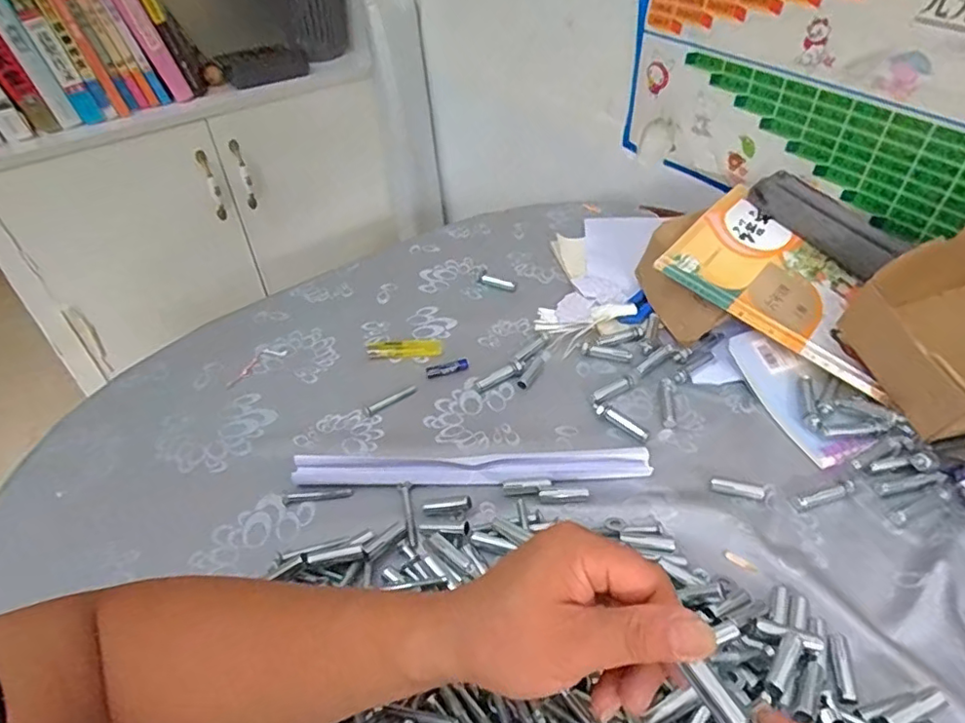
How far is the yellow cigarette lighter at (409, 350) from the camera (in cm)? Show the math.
Opposite edges: (366, 350), (442, 348)
Physical span ≈ 7.9 cm
Apparent span = √((442 − 366)² + (350 − 348)²) = 76 px
Focal length ≈ 580 px
Distance from the camera = focal length × physical span ÷ apparent span = 580 × 7.9 ÷ 76 = 60.3 cm
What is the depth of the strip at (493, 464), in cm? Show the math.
Opposite edges: (293, 471), (651, 464)
Physical span ≈ 30.1 cm
Apparent span = √((651 − 293)² + (471 − 464)²) = 358 px
Distance from the camera = focal length × physical span ÷ apparent span = 580 × 30.1 ÷ 358 = 48.8 cm
